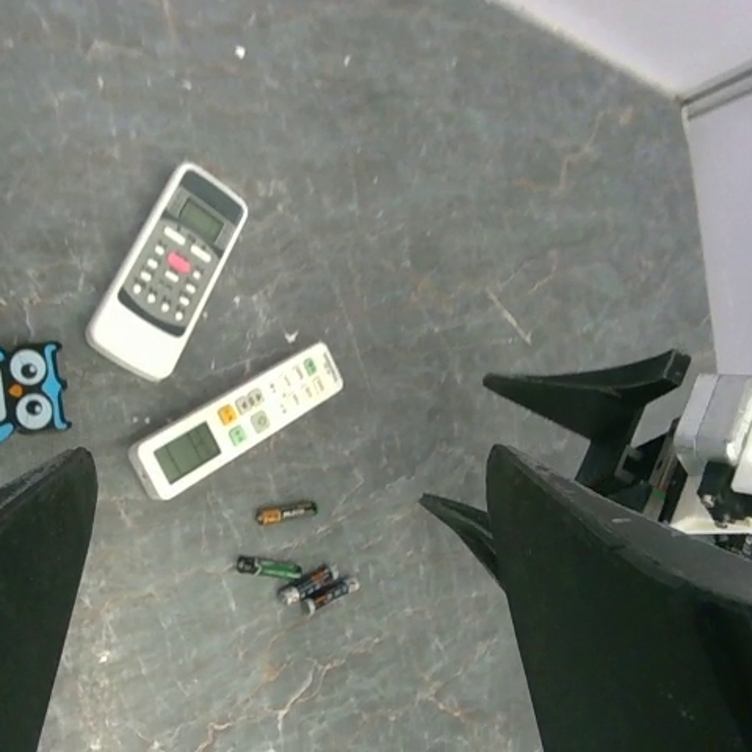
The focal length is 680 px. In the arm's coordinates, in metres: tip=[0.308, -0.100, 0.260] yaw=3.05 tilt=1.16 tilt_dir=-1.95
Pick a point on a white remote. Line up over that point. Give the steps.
White remote: at (146, 317)
Going straight down, the gripper lands at: (33, 492)
Offset right in the picture ~ 0.052 m
Offset up in the picture ~ 0.099 m
Picture right, in the arm's axes = (cos(yaw), sin(yaw)) = (cos(3.05), sin(3.05)) = (-0.996, 0.091)
Picture up, in the arm's axes = (-sin(yaw), cos(yaw)) = (-0.091, -0.996)
Move = offset right * picture right + offset up * picture up = 0.052 * (-0.996, 0.091) + 0.099 * (-0.091, -0.996) = (-0.061, -0.094) m
Goal = tip + move = (0.308, -0.100) + (-0.061, -0.094) = (0.247, -0.194) m
Length of the move = sqrt((-0.061)**2 + (-0.094)**2) = 0.112 m
Lined up already (within 0.02 m)? 0.112 >= 0.02, so no
